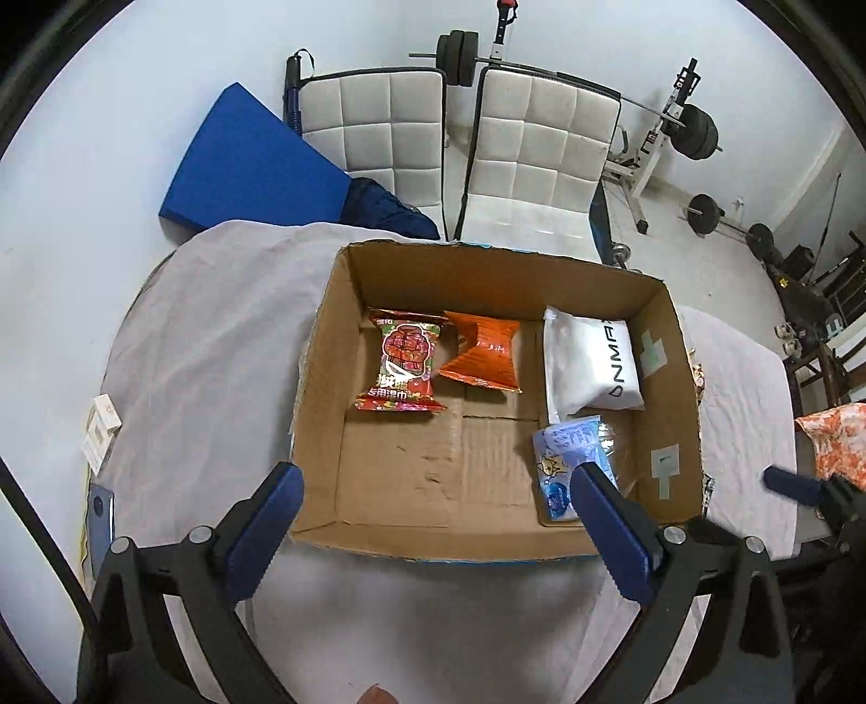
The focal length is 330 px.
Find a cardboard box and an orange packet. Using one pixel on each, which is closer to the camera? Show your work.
Cardboard box: pixel (320, 390), depth: about 25.5 cm
Orange packet: pixel (485, 352), depth: about 30.2 cm
Comparison: 25.5 < 30.2
Closer: cardboard box
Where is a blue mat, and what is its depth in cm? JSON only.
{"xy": [249, 163], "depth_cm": 44.7}
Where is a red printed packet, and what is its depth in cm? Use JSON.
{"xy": [404, 360], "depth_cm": 31.3}
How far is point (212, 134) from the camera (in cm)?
35.1
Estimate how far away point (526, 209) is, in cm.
89.7
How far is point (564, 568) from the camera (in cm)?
26.3
